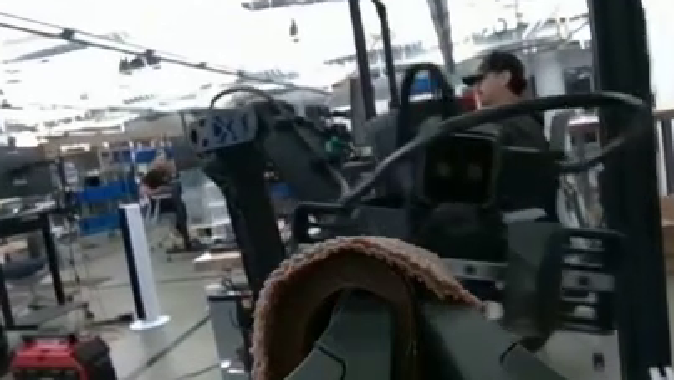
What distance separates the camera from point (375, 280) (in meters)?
0.096

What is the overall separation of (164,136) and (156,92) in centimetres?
41.4

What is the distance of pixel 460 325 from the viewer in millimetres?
80

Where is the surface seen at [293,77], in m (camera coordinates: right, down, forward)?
(-0.399, -1.028, 5.045)

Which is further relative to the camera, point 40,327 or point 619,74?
point 40,327

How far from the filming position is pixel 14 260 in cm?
405.3

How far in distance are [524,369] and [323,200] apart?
0.409 metres

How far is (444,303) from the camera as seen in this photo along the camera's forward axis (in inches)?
3.49

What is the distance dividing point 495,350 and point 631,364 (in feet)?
1.640

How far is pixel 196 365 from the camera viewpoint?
3.072 metres

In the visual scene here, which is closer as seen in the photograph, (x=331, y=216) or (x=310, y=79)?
(x=331, y=216)

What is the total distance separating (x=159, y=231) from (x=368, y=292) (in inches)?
206.42

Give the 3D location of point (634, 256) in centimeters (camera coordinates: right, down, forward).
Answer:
(26.2, 5.9, 46.6)

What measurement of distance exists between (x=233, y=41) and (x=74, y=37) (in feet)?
4.405

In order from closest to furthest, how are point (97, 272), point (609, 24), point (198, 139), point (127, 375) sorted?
1. point (609, 24)
2. point (198, 139)
3. point (127, 375)
4. point (97, 272)

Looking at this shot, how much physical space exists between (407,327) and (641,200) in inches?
17.66

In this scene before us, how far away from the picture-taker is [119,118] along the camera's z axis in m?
5.161

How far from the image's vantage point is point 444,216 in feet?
1.029

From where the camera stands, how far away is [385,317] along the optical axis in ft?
0.272

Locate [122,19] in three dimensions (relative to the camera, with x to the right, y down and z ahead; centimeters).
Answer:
(-192.4, -153.1, 495.2)

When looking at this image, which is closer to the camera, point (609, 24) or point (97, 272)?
point (609, 24)

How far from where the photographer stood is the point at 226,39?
4997mm

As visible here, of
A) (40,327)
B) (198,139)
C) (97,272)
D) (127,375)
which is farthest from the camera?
(97,272)
